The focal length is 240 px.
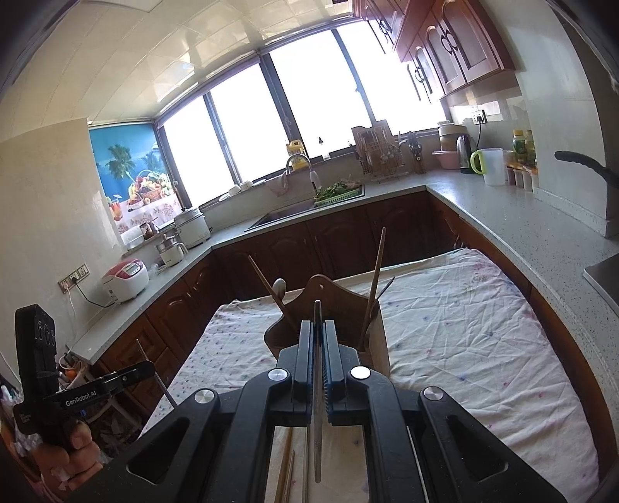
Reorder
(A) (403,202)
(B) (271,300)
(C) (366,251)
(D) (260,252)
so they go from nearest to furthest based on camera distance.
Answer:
(B) (271,300)
(A) (403,202)
(C) (366,251)
(D) (260,252)

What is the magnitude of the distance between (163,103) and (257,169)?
1369 mm

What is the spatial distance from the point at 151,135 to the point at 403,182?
2.46m

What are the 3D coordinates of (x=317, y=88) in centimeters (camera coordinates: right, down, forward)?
(2.1, -147.7, 158.4)

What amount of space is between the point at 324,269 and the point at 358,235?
0.31 m

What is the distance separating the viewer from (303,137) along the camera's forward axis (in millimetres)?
1799

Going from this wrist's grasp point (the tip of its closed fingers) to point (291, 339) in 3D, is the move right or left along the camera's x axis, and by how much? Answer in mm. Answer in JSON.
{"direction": "left", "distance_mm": 33}

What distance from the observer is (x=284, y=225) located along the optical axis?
1.39 meters

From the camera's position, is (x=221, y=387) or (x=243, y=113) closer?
(x=221, y=387)

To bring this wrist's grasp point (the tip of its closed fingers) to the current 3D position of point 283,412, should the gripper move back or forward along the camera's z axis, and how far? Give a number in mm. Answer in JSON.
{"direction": "back", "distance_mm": 64}

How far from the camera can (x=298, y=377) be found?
0.08 m

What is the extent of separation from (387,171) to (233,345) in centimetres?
143.8

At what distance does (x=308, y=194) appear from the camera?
1803mm

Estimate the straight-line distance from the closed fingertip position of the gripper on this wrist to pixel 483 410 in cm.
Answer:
28.0

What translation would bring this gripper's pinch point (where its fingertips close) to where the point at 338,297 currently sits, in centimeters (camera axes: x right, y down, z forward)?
(3.0, 0.5, 17.7)

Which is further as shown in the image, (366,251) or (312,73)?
(312,73)

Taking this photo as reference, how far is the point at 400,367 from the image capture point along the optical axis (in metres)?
0.34

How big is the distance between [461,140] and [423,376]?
4.270ft

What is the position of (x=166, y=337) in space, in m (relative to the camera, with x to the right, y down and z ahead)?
(-0.796, 0.389, 1.062)

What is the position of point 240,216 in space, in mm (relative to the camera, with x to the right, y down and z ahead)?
(-658, -439, 2034)

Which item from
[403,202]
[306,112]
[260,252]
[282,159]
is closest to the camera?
[403,202]

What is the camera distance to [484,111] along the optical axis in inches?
36.87

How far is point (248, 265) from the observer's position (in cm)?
157.9

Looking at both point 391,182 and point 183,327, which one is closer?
point 183,327

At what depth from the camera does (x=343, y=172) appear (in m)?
1.67

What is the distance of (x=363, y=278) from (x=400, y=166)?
46.68 inches

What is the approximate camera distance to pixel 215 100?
5.722ft
